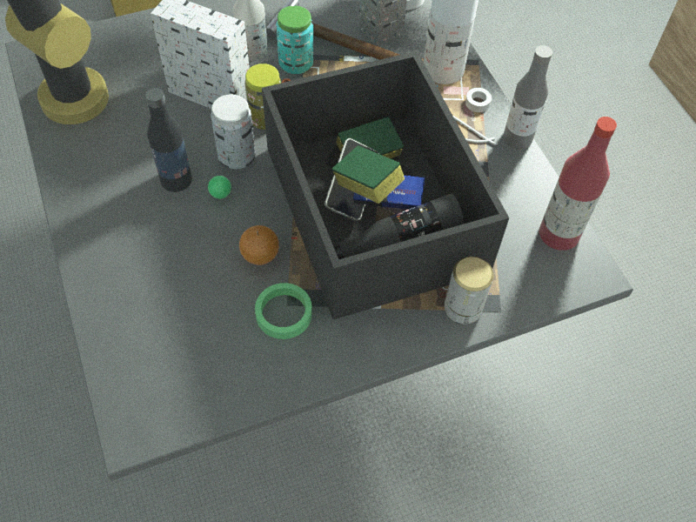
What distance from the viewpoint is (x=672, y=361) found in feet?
7.082

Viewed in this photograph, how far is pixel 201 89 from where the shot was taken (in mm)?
1611

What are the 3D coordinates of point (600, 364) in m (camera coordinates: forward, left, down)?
(2.150, -0.670, 0.273)

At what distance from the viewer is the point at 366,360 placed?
4.460 ft

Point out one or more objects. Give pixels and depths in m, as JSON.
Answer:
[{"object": "jar", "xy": [295, 39], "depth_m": 1.618}, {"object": "ball", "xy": [219, 187], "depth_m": 1.497}]

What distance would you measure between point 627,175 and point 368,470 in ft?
4.033

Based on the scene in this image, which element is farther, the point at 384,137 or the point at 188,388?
the point at 384,137

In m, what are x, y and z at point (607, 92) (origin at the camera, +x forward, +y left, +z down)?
(2.674, -0.856, -0.555)

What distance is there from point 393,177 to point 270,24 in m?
0.585

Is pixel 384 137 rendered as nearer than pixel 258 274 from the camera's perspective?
No

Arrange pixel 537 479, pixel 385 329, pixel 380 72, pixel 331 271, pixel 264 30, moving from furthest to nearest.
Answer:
pixel 537 479
pixel 264 30
pixel 380 72
pixel 385 329
pixel 331 271

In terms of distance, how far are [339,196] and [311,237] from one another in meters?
0.129

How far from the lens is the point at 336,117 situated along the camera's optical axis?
61.77 inches

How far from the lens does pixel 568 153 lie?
253.2cm

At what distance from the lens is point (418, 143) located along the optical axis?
1607 millimetres

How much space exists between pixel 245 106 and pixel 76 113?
0.370 meters

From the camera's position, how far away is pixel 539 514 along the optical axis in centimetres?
193.6

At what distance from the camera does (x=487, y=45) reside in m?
2.779
